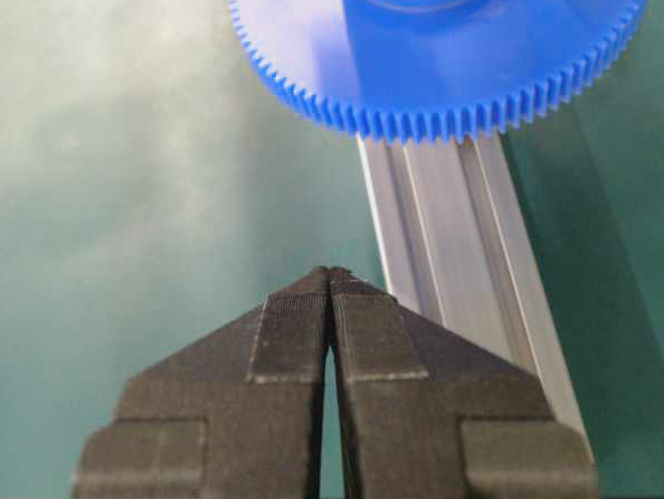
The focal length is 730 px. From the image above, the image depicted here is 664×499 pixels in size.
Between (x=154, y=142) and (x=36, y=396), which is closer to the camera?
(x=36, y=396)

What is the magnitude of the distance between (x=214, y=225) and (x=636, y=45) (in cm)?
22.4

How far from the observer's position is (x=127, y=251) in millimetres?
348

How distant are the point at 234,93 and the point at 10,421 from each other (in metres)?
0.192

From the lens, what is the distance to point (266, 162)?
0.358m

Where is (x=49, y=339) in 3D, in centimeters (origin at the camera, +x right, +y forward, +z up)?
(-13.0, 33.4, -4.2)

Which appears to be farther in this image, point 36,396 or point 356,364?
point 36,396

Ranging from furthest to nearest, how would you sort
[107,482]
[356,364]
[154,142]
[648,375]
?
[154,142], [648,375], [356,364], [107,482]

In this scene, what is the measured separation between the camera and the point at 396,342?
108mm

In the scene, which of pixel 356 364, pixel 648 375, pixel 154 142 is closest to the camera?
pixel 356 364

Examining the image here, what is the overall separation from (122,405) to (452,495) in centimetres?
4.0

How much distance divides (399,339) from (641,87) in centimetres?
28.9

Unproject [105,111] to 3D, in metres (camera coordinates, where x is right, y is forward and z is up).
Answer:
(-0.120, 0.387, 0.073)

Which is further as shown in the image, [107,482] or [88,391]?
[88,391]

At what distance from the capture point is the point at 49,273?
1.144ft

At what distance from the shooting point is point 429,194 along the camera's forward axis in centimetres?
31.4

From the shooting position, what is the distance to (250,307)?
0.326 meters

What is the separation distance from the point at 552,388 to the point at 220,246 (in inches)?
6.34

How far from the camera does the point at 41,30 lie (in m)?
0.419

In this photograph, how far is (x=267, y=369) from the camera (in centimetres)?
9.8

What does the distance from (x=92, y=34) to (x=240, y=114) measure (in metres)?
0.110

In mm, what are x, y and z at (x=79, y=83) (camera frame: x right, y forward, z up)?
(-138, 398, 91)

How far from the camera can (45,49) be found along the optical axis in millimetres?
413
